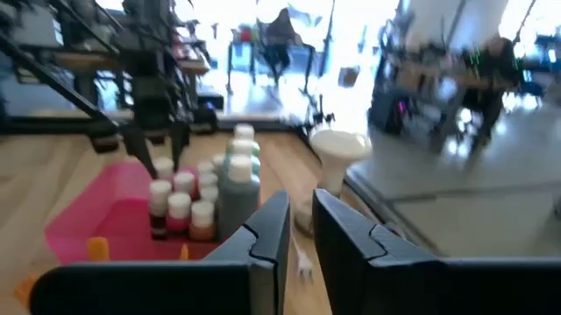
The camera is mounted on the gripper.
Operator: Looking at the picture, what's the actual width of the white cap located at column 203, row 206? Roughly is fine.
Robot: around 26 mm
Operator: How much distance separates the camera from the white cap located at column 203, row 206? Roughly is fine.
Robot: around 344 mm
Operator: In the actual world, the pink tray located at column 106, row 213 is how far from the white cap located at column 203, row 206? Roughly is fine.
Robot: around 217 mm
